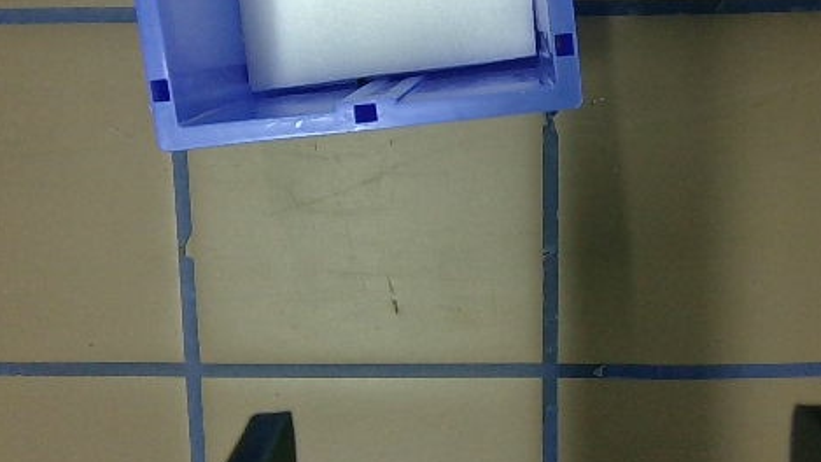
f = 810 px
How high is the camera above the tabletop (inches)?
Approximately 20.0 in.

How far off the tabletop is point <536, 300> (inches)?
Approximately 0.0 in.

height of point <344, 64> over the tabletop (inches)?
Approximately 1.5 in.

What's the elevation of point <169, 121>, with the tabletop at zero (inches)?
Approximately 5.7 in.

